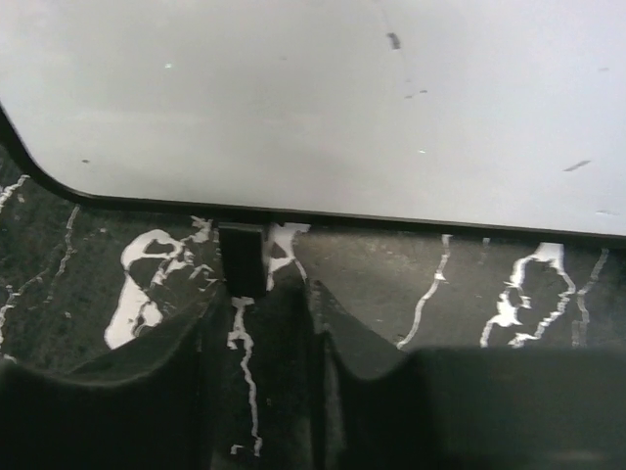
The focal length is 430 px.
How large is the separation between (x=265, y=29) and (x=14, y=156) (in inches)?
3.26

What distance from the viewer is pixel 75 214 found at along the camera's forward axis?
151mm

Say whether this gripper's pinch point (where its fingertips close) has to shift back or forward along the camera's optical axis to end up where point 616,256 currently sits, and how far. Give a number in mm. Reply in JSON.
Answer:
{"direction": "forward", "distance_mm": 19}

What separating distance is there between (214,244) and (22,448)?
0.123m

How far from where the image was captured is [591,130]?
10.7cm

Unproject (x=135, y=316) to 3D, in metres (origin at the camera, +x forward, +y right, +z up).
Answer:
(0.151, -0.065, -0.030)

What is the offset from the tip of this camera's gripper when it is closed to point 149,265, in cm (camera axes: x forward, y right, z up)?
(0.4, -4.3, 0.8)

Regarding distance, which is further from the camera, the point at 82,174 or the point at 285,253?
the point at 285,253

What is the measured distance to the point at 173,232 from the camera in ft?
0.504

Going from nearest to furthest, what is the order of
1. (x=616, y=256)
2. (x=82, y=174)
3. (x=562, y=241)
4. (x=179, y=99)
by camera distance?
(x=179, y=99)
(x=82, y=174)
(x=562, y=241)
(x=616, y=256)

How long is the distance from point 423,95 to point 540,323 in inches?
4.33

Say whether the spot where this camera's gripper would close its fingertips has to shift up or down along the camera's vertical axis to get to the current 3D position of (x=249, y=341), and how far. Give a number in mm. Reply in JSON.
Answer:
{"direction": "down", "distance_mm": 20}

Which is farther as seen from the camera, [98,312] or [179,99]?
[98,312]

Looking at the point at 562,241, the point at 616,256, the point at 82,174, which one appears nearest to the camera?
the point at 82,174

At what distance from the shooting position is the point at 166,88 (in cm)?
9.4

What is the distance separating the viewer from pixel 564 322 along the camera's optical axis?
163 mm

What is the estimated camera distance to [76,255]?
15.0cm

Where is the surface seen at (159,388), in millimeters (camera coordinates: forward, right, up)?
(62, -23, -23)

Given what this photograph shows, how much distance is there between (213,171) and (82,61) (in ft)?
0.133

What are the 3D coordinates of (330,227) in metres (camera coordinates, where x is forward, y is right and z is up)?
(0.158, 0.006, 0.003)

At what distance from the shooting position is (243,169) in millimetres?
115

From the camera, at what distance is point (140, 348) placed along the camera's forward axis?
3.46 inches

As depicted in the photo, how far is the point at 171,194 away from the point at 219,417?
0.064 m

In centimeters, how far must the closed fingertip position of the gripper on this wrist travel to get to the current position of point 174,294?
3.4

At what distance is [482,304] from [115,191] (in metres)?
0.134

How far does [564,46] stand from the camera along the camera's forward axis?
0.090 meters

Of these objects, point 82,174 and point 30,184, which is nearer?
point 82,174
